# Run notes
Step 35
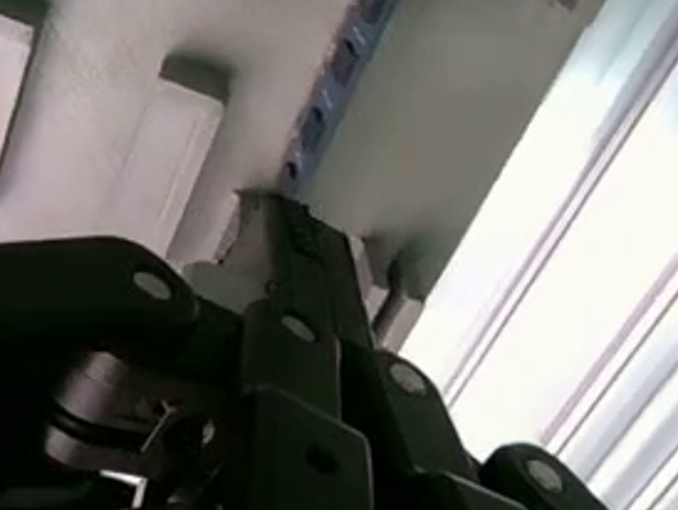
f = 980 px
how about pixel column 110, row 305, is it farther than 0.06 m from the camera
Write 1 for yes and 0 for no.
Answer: 1
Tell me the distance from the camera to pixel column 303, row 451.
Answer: 0.096 m.
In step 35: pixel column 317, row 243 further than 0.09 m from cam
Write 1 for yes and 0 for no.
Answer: 1
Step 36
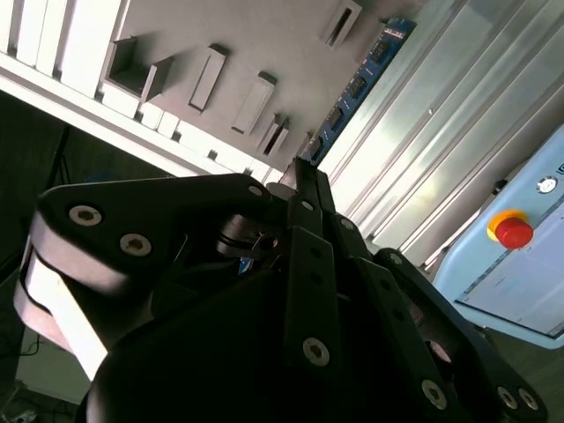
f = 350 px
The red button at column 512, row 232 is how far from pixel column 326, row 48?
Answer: 0.234 m.
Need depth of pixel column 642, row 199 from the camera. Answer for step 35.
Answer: 0.273 m.
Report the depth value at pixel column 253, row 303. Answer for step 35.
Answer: 0.130 m.
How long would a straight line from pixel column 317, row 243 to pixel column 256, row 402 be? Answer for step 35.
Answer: 0.069 m.
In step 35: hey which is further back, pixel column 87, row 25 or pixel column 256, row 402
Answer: Pixel column 87, row 25.
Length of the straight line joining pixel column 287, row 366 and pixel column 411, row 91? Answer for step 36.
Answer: 0.309 m.
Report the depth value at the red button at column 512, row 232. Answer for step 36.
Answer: 0.315 m.
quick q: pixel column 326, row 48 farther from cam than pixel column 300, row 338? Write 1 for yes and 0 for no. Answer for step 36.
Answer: 1
